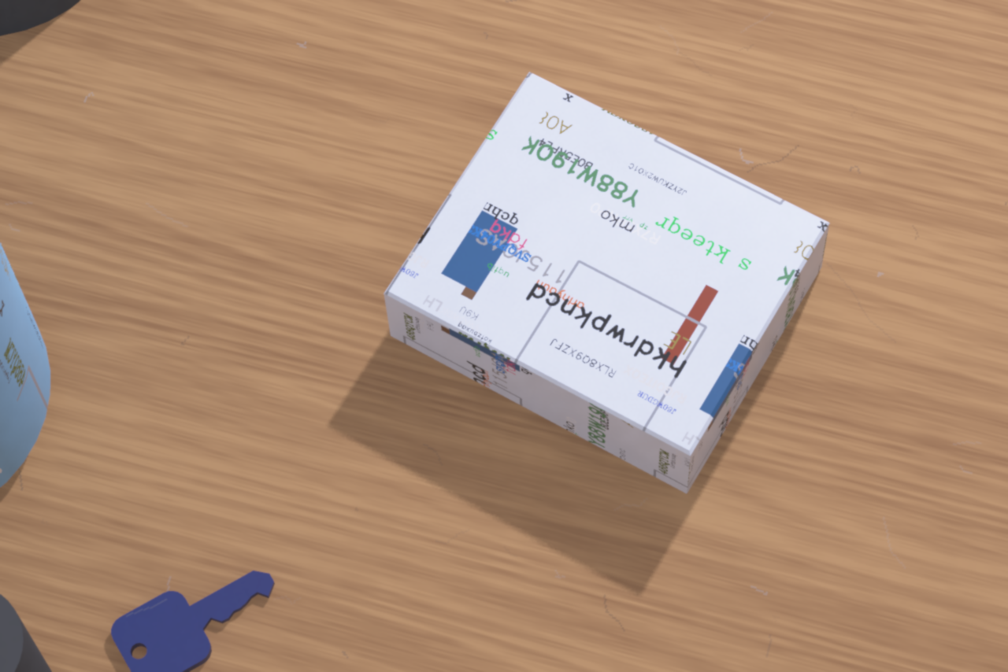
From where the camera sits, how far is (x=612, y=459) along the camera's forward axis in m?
0.71

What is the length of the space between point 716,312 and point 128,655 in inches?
6.45

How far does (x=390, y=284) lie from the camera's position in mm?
697

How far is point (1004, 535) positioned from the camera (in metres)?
0.70

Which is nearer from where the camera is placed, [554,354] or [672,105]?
[554,354]

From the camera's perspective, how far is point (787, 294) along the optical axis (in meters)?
0.69

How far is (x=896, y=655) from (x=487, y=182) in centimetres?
15.2

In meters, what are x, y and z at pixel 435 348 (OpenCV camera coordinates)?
(-0.017, 0.003, 0.711)

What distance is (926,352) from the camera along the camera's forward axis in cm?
71.6

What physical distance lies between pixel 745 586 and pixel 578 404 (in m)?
0.06

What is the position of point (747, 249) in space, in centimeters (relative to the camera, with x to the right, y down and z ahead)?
(5.9, -2.1, 69.8)

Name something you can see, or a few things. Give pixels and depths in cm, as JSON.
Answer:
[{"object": "box", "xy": [606, 280], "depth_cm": 69.5}]

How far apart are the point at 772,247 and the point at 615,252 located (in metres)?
0.04

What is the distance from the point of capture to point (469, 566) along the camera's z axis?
0.70 m

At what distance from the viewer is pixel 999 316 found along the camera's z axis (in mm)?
719

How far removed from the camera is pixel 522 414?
0.71m

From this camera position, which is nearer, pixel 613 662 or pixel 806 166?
pixel 613 662
